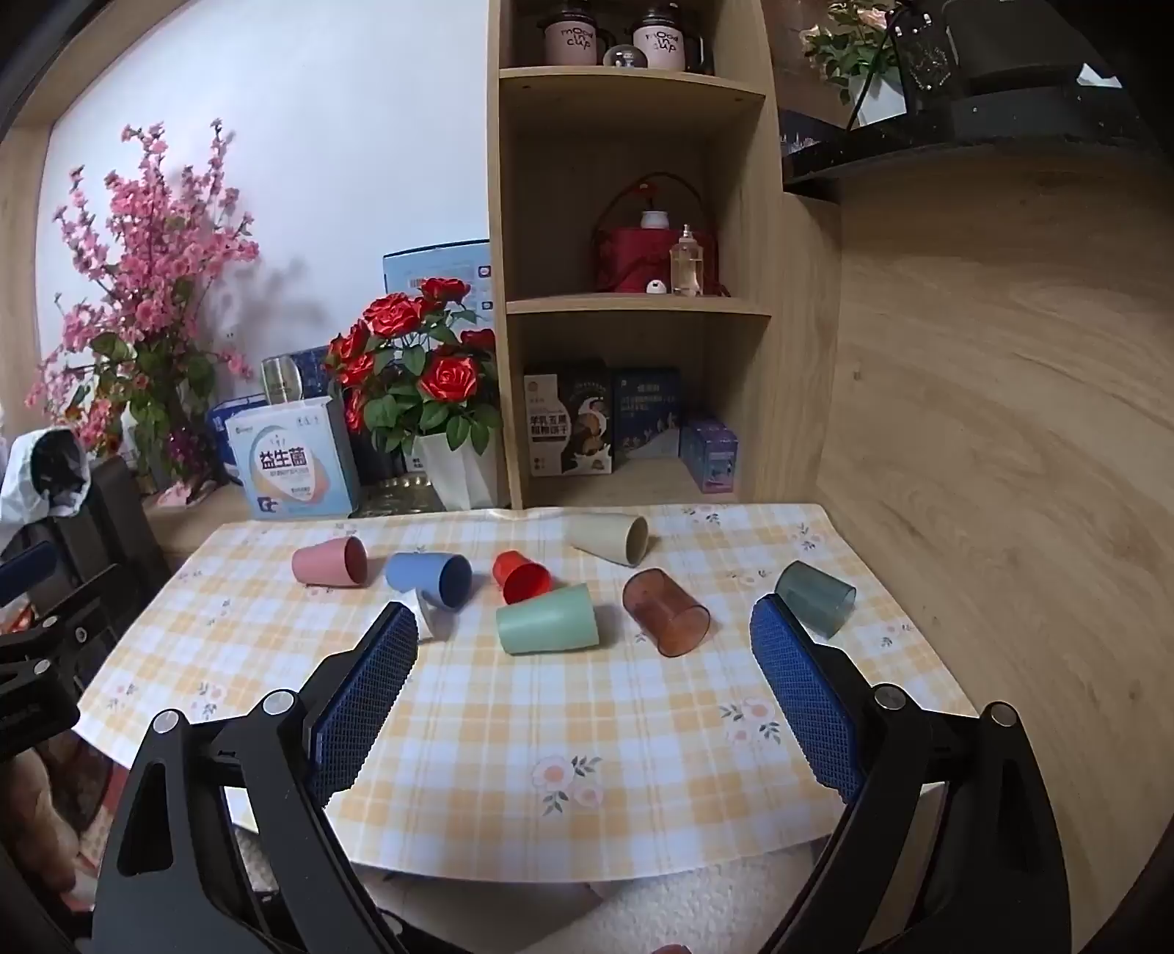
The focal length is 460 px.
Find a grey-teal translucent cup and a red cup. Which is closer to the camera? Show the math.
Grey-teal translucent cup: pixel (817, 597), depth: about 47.3 cm
Red cup: pixel (519, 577), depth: about 55.1 cm
Compare the depths: 47.3 < 55.1
Answer: grey-teal translucent cup
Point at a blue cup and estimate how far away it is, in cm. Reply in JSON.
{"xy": [442, 577], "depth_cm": 54.6}
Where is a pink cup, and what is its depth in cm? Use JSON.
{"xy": [336, 561], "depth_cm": 54.7}
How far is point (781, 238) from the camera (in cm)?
56.9
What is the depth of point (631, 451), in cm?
101.3
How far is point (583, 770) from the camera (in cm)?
35.2
